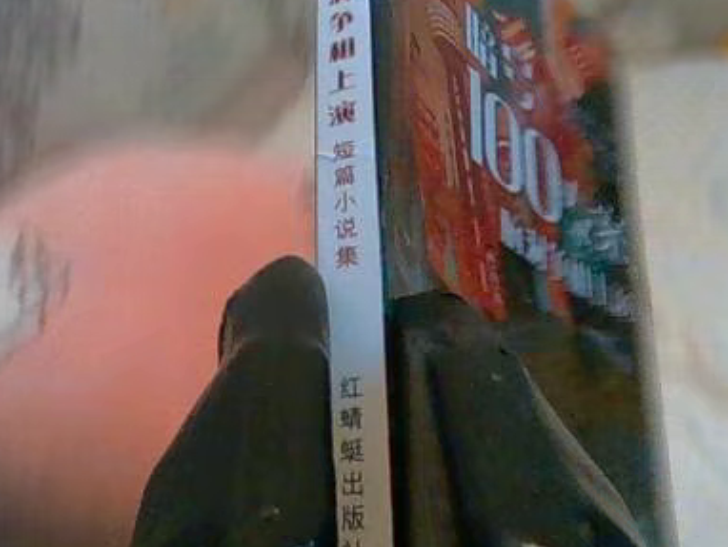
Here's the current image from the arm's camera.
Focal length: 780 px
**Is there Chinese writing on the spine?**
Yes, there is.

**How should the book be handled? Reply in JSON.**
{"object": "book", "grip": "firm but gentle", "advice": "keep it closed and avoid bending the cover or pages"}

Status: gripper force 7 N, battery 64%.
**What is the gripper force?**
The gripper force is 7 N.

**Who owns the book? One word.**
Unknown

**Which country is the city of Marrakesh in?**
Marrakesh is in Morocco.

**How much distance separates the camera from the book at pixel (443, 248)? Measure in m.**
0.132 meters

